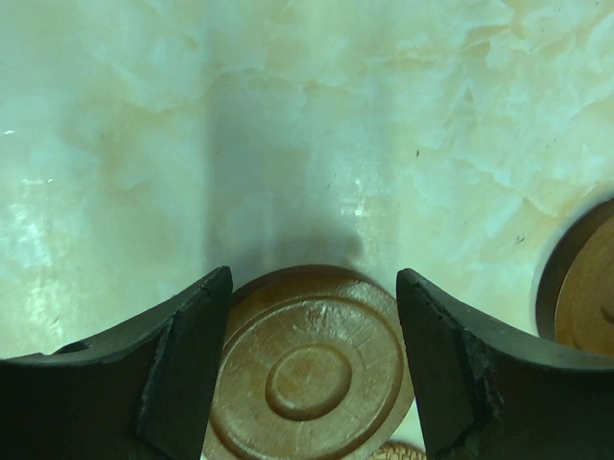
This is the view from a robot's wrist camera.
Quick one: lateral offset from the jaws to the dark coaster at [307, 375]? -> Roughly 0.3 cm to the left.
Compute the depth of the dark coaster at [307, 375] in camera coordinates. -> About 17.1 cm from the camera.
